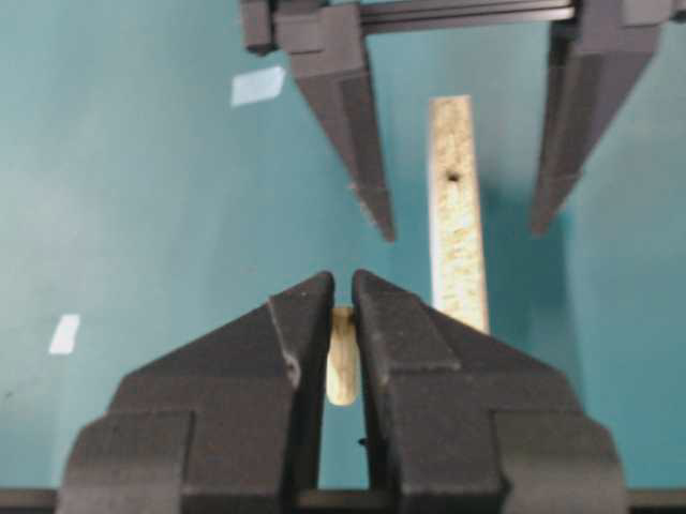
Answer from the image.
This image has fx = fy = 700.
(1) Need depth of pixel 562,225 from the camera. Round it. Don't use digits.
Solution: thirty-one centimetres
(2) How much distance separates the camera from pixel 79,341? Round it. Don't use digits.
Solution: thirty-one centimetres
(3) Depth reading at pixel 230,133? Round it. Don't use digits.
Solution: thirty-five centimetres
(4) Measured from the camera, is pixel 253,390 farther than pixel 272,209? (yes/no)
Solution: no
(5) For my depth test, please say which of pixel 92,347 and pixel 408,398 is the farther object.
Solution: pixel 92,347
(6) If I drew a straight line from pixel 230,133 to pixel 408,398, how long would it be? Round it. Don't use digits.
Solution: twenty-nine centimetres
